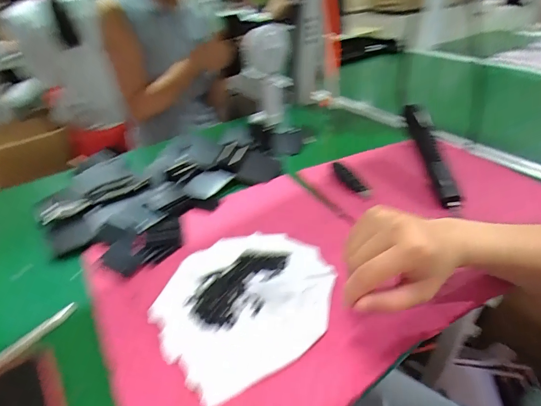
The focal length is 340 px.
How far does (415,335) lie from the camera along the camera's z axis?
0.32m

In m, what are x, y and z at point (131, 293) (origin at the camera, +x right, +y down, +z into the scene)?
(-0.150, 0.098, 0.364)

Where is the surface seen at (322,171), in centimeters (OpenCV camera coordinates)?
(8.6, -5.2, 55.6)

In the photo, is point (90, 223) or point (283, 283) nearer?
point (283, 283)

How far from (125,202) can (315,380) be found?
361 millimetres

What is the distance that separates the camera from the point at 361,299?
0.27 m

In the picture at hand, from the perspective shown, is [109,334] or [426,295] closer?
[426,295]

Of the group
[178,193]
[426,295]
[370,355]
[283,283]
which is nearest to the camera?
[426,295]

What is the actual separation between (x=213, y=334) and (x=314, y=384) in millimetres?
106

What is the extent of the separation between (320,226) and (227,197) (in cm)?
15.5

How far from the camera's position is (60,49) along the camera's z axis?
4.936 feet

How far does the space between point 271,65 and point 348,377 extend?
71.1 centimetres

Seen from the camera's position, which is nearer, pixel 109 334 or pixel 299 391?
pixel 299 391

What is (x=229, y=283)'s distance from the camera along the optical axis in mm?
379

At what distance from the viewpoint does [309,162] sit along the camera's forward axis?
656 millimetres

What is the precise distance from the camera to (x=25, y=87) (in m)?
2.06

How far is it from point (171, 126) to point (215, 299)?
78.5 cm

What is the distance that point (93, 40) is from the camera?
1361 mm

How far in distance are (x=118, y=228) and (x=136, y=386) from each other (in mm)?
208

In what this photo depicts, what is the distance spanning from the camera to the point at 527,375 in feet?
2.98

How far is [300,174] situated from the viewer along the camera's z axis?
1.858ft

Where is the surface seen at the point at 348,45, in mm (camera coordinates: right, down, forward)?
(271, -550, 1180)

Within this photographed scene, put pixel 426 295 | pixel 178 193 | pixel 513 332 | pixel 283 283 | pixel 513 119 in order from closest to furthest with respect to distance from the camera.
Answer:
pixel 426 295 → pixel 283 283 → pixel 178 193 → pixel 513 332 → pixel 513 119
